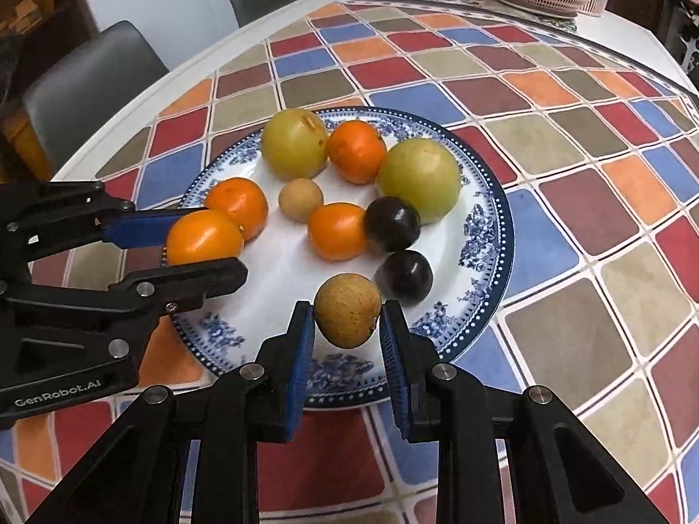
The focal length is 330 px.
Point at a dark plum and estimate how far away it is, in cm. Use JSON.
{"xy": [405, 277], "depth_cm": 15.1}
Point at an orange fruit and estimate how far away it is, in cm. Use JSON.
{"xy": [204, 237], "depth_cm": 13.2}
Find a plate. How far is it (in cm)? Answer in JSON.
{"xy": [492, 240], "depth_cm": 16.5}
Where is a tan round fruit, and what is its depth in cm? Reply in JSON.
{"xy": [347, 311], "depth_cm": 10.9}
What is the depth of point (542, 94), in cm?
27.1
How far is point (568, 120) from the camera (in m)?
0.243
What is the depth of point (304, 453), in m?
0.123
